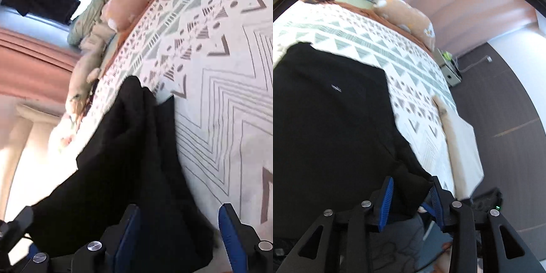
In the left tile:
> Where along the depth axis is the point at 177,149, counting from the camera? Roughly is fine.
21 centimetres
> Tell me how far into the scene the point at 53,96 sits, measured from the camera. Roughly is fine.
182 centimetres
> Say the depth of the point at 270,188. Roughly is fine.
11 centimetres
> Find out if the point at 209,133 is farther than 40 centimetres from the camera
No
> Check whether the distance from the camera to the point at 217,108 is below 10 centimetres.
No
